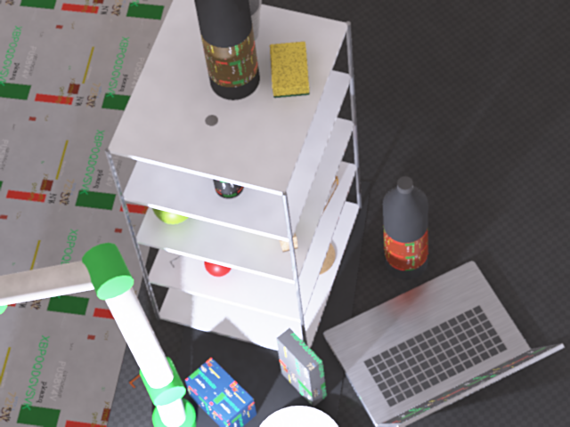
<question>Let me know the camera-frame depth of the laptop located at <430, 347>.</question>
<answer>11.0 feet</answer>
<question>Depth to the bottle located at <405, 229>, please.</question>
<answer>10.7 feet</answer>
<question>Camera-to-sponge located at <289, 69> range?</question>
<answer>9.5 feet</answer>
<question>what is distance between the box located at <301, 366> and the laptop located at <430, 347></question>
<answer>1.0 feet</answer>
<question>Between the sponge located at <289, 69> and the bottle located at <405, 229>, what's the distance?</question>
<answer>1.7 feet</answer>
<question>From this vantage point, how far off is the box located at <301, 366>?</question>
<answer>10.5 feet</answer>
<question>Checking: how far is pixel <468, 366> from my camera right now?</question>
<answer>10.9 feet</answer>
